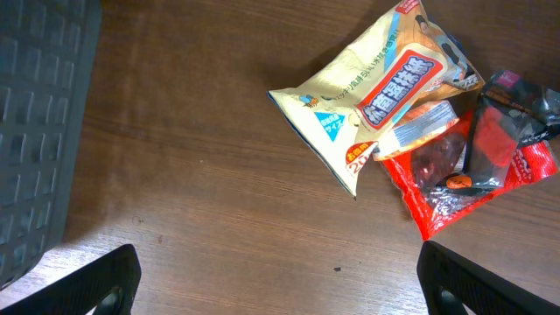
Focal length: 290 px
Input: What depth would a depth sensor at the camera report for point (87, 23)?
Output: 11.6 in.
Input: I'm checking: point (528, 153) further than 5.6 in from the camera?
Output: Yes.
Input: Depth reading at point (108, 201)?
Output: 13.4 in.
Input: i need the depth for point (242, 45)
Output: 12.9 in.
